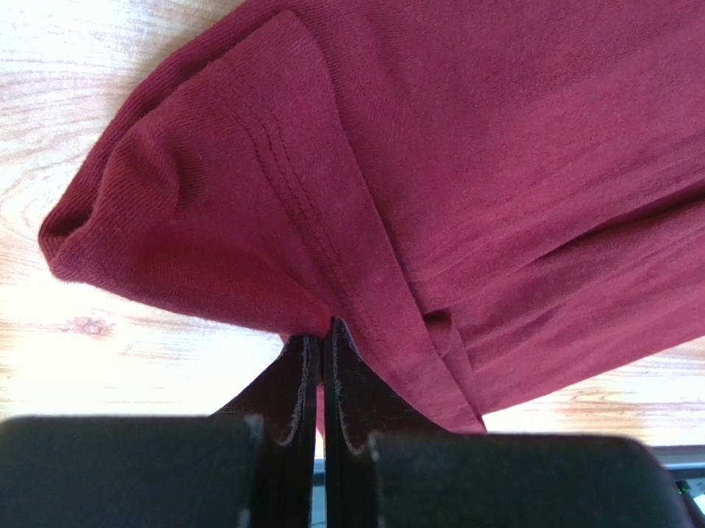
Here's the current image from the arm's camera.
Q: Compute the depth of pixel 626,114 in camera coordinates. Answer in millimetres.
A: Depth: 151 mm.
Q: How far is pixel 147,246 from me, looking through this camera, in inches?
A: Pixel 147,246 sits about 4.8 in away.
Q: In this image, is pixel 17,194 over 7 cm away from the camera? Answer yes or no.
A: yes
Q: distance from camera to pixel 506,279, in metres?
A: It's 0.189 m away.
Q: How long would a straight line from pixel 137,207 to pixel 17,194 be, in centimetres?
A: Around 4.1 cm, point to point.
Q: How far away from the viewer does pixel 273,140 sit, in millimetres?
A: It's 126 mm away.
